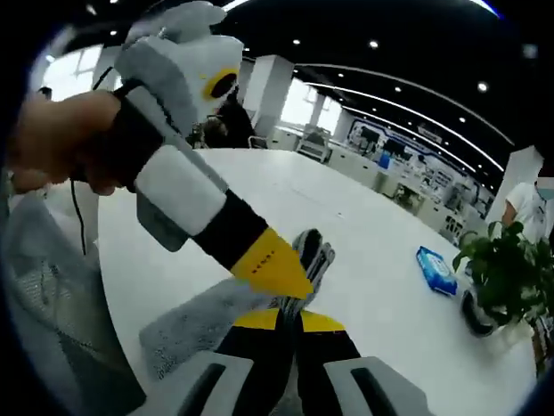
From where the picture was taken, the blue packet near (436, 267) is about 1.2 feet away.
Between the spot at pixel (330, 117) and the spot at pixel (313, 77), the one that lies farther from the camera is the spot at pixel (330, 117).
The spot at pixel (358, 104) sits 18.0 feet from the camera.
